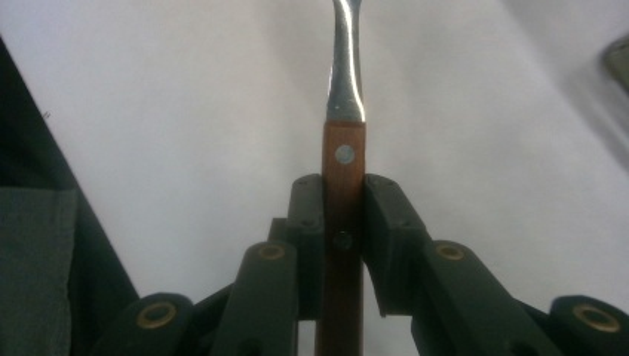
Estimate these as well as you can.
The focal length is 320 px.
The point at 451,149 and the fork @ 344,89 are 9 centimetres apart.
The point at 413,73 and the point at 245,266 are 13 centimetres apart.
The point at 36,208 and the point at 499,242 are 26 centimetres apart.
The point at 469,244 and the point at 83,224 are 22 centimetres apart.
